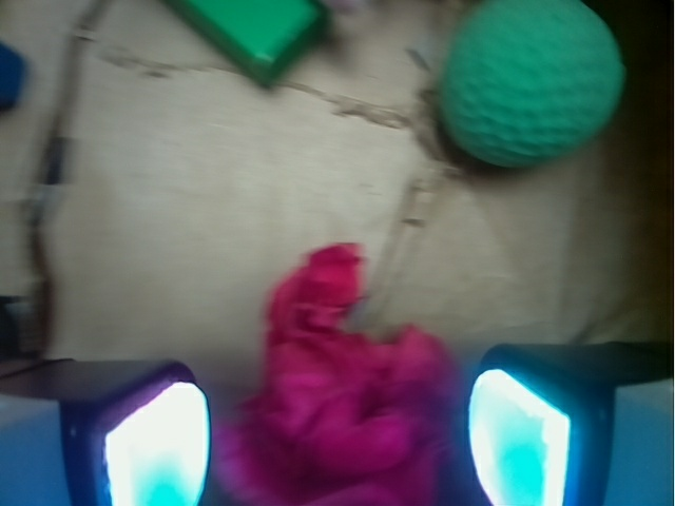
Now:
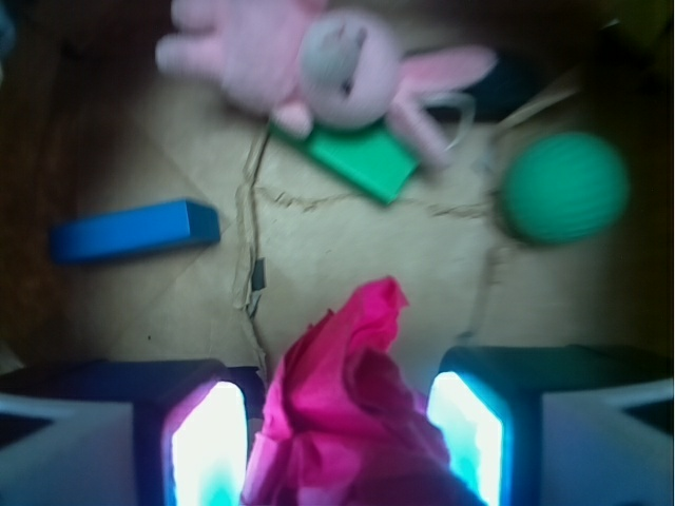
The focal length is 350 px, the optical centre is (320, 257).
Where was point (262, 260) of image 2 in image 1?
[71, 141]
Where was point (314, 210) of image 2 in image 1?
[161, 79]
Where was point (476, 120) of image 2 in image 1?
out of view
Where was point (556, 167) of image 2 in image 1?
[517, 17]
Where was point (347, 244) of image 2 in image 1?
[202, 136]
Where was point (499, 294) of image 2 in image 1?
[416, 245]
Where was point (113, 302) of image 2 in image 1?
out of view
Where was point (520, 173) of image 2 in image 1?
[462, 35]
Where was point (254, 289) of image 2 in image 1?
[54, 184]
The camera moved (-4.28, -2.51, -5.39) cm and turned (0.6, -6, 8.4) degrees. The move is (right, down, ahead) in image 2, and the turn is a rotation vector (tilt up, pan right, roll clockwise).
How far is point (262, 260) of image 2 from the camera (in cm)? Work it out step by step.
In image 1: (71, 141)
Lens distortion: too large to triangulate
Estimated depth ~ 16.5 cm
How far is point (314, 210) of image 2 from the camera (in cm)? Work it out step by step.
In image 1: (161, 79)
Lens distortion: too large to triangulate
Estimated depth ~ 16.4 cm
